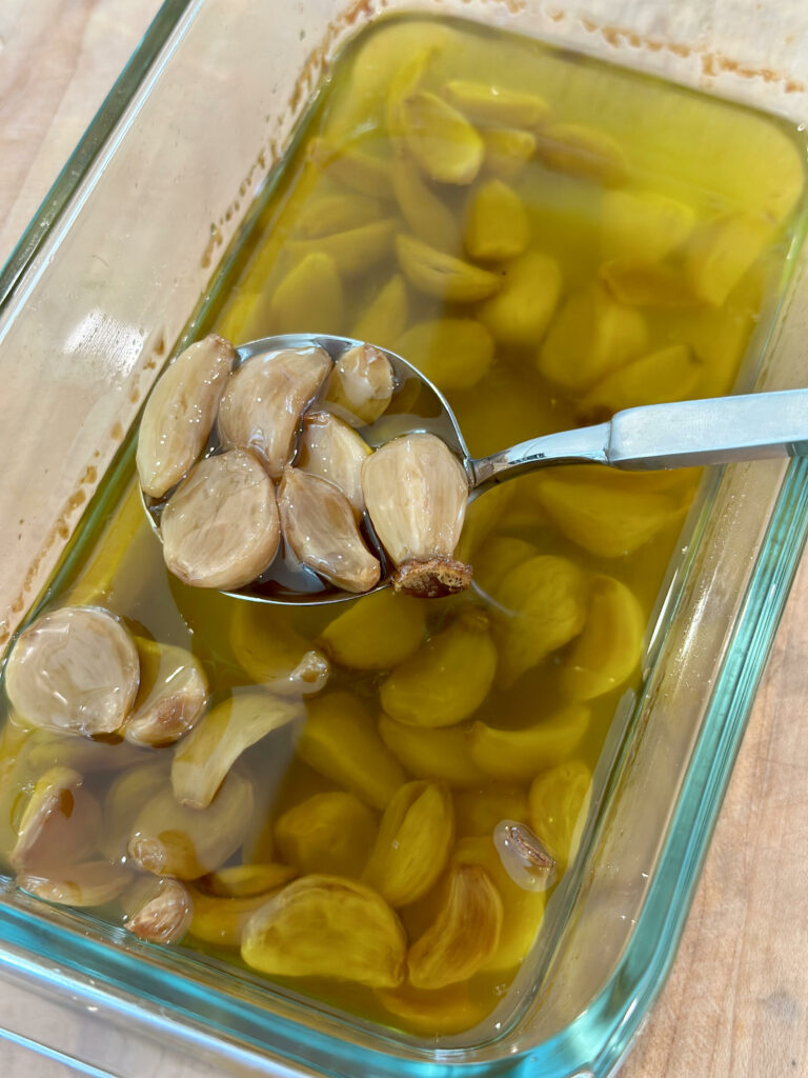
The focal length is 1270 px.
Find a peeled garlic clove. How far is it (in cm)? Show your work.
Location: (418, 512)
Edges: (403, 437), (436, 594)
Apparent size = sqrt((436 - 403)^2 + (594 - 437)^2) = 160 px
Real size: about 2.8 cm
Distance from the camera = focal length * real size / apparent size = 1270 * 2.8 / 160 = 22.2 cm
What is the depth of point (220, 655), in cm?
24.9
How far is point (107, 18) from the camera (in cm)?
28.4
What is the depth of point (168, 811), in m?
0.23
